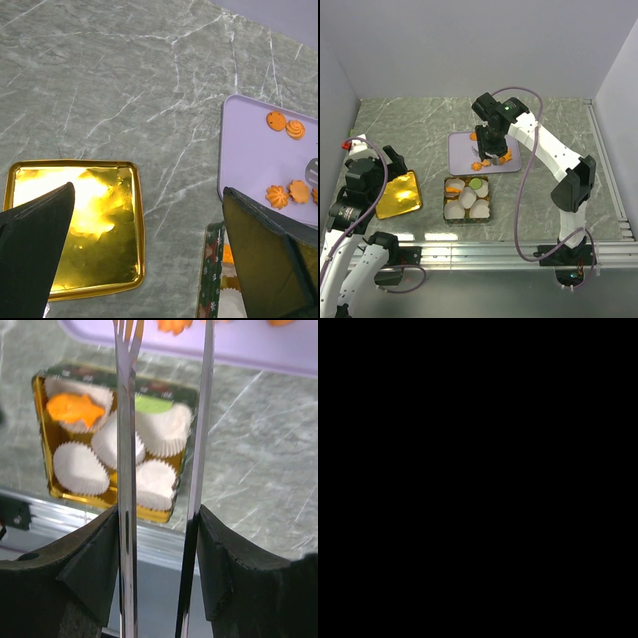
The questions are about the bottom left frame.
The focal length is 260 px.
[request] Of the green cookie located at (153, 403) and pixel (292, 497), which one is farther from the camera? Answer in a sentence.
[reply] Of the pair pixel (292, 497) and the green cookie located at (153, 403), the one farther out is pixel (292, 497).
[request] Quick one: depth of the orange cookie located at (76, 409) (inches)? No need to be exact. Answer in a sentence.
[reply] The distance from the camera to the orange cookie located at (76, 409) is 12 in.
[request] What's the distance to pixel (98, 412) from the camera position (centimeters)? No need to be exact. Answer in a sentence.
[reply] Pixel (98, 412) appears at a camera distance of 31 cm.
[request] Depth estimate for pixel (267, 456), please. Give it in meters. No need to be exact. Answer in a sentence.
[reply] Pixel (267, 456) sits 0.32 m from the camera.
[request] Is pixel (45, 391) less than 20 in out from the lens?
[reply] yes
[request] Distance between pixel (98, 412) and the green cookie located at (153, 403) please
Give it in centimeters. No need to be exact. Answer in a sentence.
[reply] Taking depth into account, pixel (98, 412) and the green cookie located at (153, 403) are 7 cm apart.
